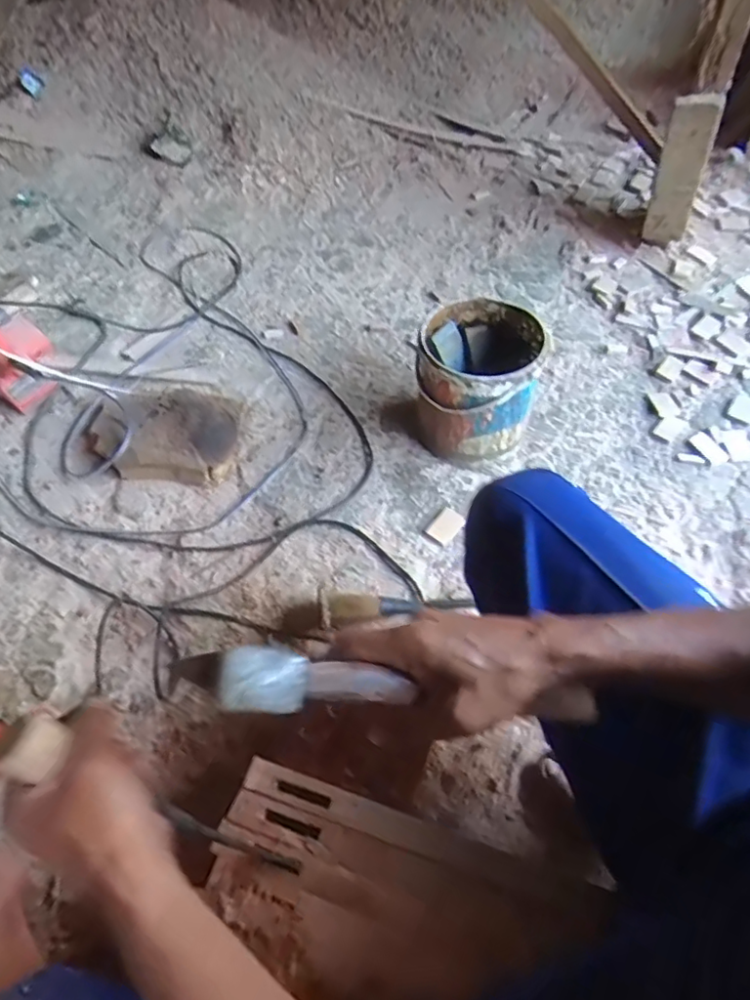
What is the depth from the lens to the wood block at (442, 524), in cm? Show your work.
Edge pixels: (457, 512), (432, 541)
Actual size across the line of sight ≈ 5.6 cm
Apparent size = √((457 − 432)² + (541 − 512)²) = 38 px
Focal length ≈ 580 px
Depth = focal length × actual size / apparent size = 580 × 5.6 / 38 = 85.5 cm
